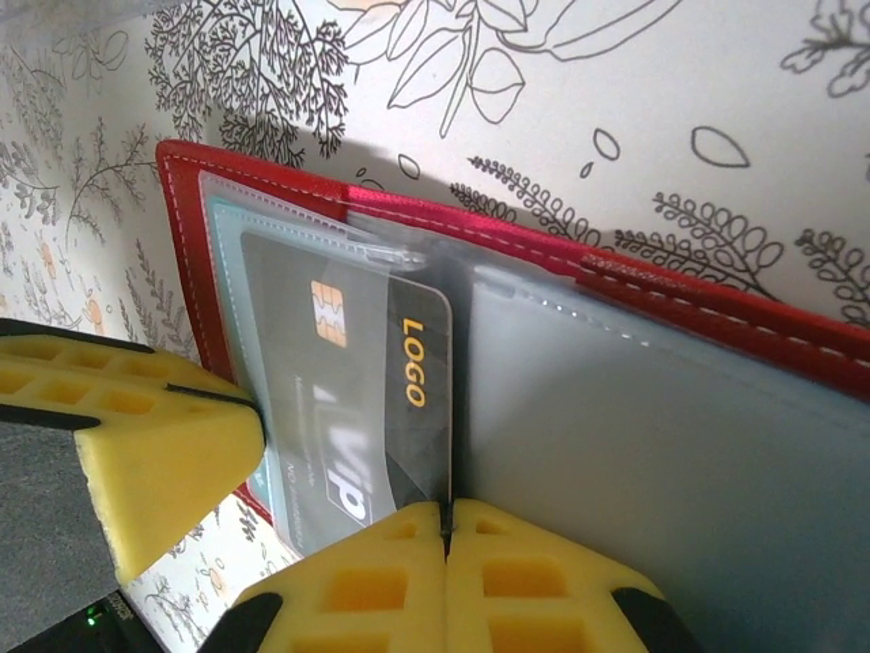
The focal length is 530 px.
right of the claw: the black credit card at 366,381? No.
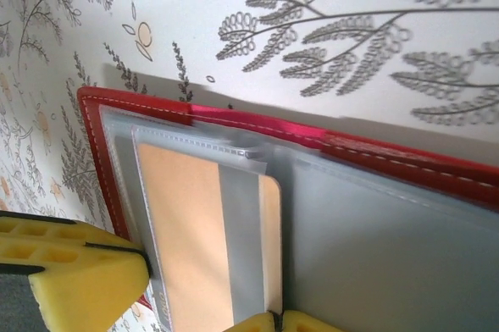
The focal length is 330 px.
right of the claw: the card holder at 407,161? Yes.
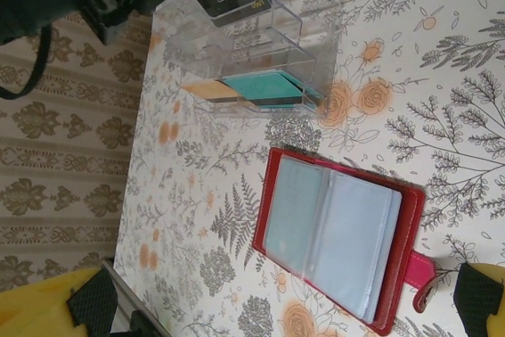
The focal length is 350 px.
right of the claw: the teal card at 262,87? No.
